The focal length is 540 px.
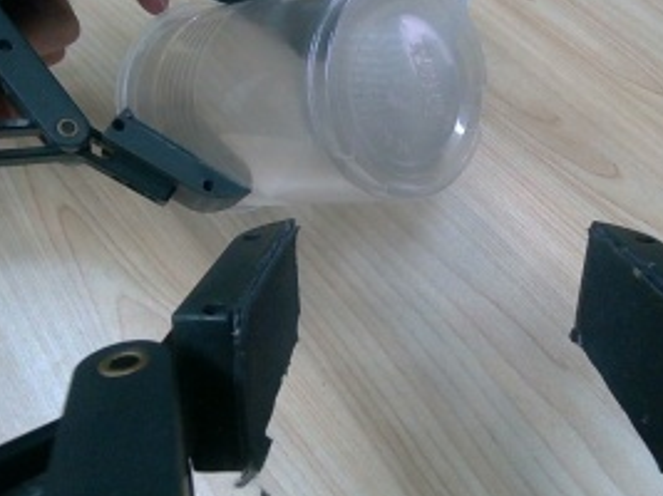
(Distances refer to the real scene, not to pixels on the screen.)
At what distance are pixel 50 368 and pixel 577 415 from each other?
8.55 inches

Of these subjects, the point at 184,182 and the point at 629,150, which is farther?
the point at 629,150

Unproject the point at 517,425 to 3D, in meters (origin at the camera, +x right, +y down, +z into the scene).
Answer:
(0.075, 0.071, 0.211)

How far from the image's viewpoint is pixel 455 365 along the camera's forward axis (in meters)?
0.223

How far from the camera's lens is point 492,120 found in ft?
0.907

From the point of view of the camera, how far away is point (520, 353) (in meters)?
0.223

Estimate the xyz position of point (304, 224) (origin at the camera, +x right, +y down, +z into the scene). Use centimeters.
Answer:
(-1.2, -1.1, 25.7)

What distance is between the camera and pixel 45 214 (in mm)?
269

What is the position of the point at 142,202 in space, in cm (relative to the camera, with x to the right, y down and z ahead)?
(-8.9, -2.2, 26.8)

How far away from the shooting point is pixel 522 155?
0.265 meters

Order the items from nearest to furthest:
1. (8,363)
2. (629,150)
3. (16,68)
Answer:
(16,68) → (8,363) → (629,150)

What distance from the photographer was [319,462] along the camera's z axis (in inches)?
8.33

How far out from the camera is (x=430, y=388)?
22.0 centimetres

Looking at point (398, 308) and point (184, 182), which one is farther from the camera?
point (398, 308)

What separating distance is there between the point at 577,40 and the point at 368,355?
22.0 cm

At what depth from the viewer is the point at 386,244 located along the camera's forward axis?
9.82 inches

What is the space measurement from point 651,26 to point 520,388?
23.5cm

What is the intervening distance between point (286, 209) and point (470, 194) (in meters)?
0.089

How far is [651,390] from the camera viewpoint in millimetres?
75

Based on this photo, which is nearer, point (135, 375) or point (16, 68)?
point (135, 375)

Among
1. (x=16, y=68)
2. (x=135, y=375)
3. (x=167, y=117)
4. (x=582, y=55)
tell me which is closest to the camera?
(x=135, y=375)

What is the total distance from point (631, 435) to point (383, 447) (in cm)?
9.9

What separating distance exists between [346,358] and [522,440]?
7.8cm
